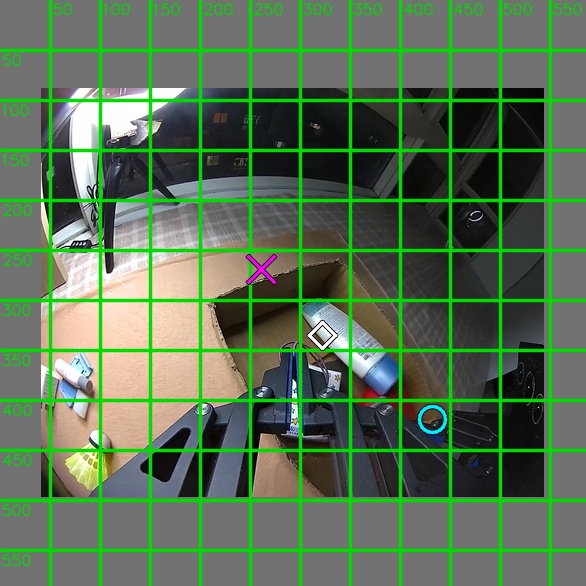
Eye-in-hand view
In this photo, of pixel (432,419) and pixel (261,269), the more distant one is pixel (261,269).
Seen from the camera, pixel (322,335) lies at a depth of 22.6 cm.
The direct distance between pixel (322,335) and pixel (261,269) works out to 13.0 cm.
